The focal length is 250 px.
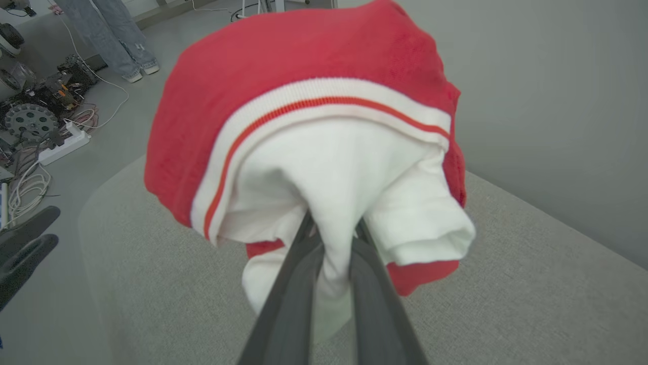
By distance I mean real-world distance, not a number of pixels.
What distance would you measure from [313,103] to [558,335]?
0.315 metres

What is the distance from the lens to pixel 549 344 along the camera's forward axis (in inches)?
8.55

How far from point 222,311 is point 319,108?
0.943 feet

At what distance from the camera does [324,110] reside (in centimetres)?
8.0

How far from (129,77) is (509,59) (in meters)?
2.401

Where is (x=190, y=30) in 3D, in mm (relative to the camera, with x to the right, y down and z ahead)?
(-1137, -1301, 2067)

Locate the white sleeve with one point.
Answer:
(355,167)

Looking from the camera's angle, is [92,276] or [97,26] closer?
[92,276]

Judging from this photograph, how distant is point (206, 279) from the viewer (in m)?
0.307

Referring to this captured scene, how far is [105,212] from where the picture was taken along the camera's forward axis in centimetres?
41.7

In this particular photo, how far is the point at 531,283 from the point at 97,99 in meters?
2.703

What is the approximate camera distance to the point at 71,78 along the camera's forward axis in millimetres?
1895

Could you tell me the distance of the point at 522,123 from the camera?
430mm

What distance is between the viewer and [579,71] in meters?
0.326

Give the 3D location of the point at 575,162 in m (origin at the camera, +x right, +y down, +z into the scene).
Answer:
(0.420, -0.033, 0.395)

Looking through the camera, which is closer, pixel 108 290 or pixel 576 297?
pixel 576 297

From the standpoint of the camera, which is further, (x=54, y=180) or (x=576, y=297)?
(x=54, y=180)

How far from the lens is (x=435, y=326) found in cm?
23.8
